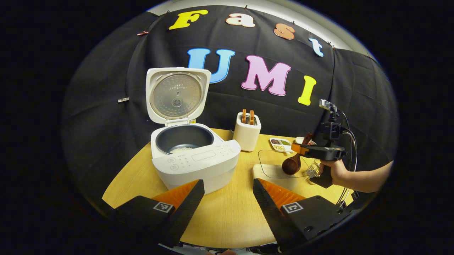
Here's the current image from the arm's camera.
Input: How wide does the white toaster at [247, 132] measure?
Output: Just about 12.0 centimetres.
Input: How far does the camera sit from the white toaster at [247, 132]?
Output: Roughly 52.0 centimetres from the viewpoint.
Input: Depth to the white rice cooker at [197, 164], please.
Output: I'd estimate 21.0 centimetres.
